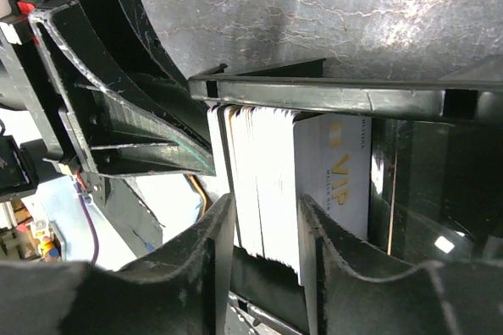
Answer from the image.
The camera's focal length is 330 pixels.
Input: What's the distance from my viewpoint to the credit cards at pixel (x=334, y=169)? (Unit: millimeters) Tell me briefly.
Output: Estimated at 152 mm.
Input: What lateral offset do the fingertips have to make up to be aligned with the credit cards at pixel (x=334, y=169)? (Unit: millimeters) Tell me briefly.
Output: It comes to 32 mm to the right.
